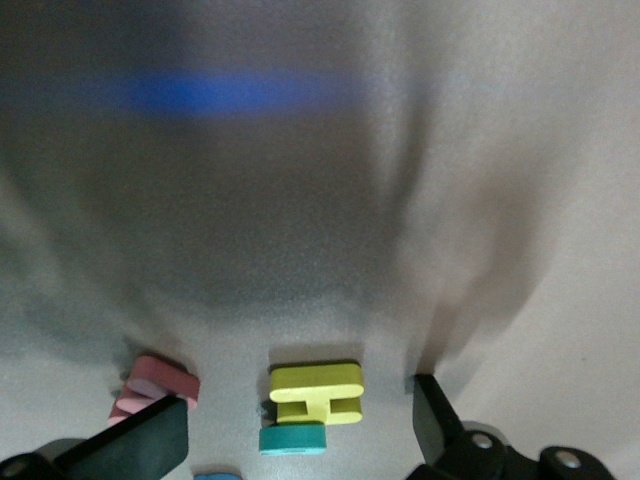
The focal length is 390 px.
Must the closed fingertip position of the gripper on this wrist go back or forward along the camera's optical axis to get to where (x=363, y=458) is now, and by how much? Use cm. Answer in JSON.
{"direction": "forward", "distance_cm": 2.6}

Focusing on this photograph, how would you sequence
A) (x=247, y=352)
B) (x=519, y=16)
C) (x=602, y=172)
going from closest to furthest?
(x=519, y=16) → (x=602, y=172) → (x=247, y=352)

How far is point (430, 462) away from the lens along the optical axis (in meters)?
0.087

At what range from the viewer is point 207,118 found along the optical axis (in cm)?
7.3

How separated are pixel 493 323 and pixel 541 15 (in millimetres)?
87

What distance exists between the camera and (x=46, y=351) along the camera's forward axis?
118 millimetres

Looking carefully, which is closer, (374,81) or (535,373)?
(374,81)

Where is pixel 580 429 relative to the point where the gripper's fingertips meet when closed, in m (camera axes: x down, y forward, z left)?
(0.025, 0.017, -0.131)

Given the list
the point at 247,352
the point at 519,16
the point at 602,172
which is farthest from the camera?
the point at 247,352

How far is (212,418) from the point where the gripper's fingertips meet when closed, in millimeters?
36

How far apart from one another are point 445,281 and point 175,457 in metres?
0.113

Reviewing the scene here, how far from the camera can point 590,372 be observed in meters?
0.146

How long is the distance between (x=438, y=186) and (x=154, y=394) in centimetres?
11.1

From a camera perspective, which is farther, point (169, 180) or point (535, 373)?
point (535, 373)

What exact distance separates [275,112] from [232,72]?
0.010 meters

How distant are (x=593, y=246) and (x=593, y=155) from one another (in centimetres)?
3.0

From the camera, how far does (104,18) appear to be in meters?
0.061

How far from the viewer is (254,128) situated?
0.245 feet

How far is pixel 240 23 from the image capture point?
62mm

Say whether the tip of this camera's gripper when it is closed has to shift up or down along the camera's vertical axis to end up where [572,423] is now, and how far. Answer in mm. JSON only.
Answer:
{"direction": "down", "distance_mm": 20}

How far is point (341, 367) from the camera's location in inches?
5.13

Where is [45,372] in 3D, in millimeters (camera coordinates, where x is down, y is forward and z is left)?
(42, 126, 91)

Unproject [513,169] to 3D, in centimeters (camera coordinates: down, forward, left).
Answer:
(-1.6, 8.4, -4.1)

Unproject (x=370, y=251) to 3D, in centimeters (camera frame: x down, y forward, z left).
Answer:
(0.2, 9.8, -1.2)

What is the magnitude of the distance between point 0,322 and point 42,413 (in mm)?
56

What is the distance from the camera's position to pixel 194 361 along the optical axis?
0.127m

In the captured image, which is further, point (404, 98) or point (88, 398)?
point (88, 398)
